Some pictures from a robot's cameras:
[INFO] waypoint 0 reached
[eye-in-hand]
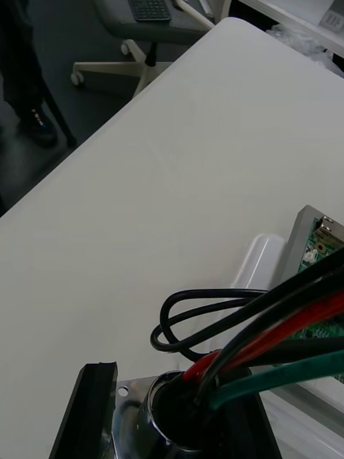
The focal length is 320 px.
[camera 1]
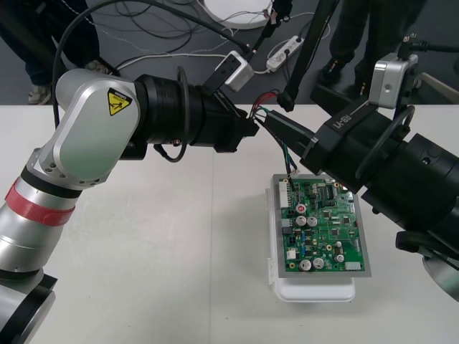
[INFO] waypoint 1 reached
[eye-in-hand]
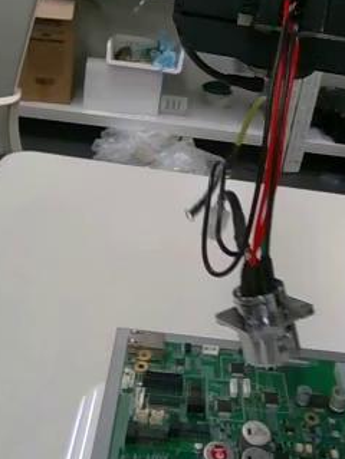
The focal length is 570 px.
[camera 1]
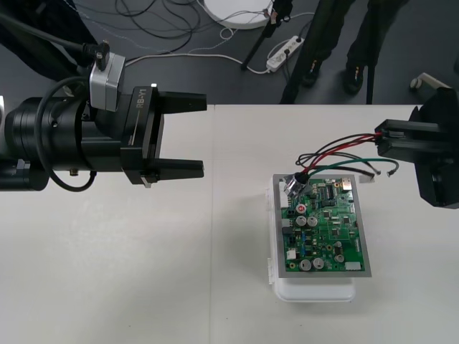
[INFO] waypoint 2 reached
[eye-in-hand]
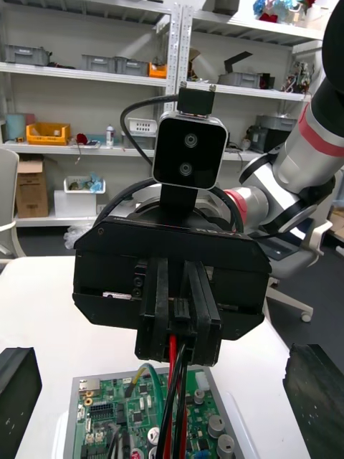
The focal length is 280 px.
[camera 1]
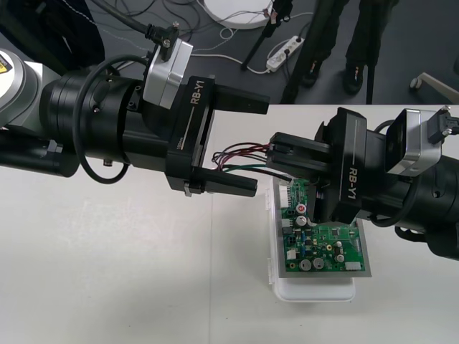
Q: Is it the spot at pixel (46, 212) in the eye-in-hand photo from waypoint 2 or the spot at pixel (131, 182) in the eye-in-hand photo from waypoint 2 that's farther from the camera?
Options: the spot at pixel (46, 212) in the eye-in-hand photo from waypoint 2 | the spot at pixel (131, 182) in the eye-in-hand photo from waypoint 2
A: the spot at pixel (131, 182) in the eye-in-hand photo from waypoint 2
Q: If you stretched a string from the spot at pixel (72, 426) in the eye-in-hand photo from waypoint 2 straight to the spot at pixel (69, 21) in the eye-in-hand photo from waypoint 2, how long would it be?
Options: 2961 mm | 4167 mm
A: 2961 mm
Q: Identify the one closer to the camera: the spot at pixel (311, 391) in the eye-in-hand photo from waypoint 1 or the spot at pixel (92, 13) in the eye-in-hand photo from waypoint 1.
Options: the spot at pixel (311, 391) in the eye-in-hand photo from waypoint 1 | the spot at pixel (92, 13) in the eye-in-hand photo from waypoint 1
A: the spot at pixel (311, 391) in the eye-in-hand photo from waypoint 1
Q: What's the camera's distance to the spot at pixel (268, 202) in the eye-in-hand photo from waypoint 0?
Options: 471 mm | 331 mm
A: 471 mm
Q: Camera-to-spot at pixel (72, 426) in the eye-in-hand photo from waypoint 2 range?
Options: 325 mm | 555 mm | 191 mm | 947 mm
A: 325 mm
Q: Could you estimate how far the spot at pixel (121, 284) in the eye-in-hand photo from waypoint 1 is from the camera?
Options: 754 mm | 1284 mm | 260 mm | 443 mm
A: 754 mm
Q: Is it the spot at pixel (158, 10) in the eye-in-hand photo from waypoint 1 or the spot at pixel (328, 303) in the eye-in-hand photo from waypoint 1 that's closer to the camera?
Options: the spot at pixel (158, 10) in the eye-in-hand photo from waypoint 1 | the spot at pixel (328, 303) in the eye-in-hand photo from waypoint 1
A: the spot at pixel (328, 303) in the eye-in-hand photo from waypoint 1
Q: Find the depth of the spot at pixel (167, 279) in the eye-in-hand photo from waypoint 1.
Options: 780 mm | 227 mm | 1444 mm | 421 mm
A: 780 mm
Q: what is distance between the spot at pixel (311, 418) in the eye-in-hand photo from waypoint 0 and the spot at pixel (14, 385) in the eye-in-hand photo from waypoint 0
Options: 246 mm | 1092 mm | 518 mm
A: 246 mm
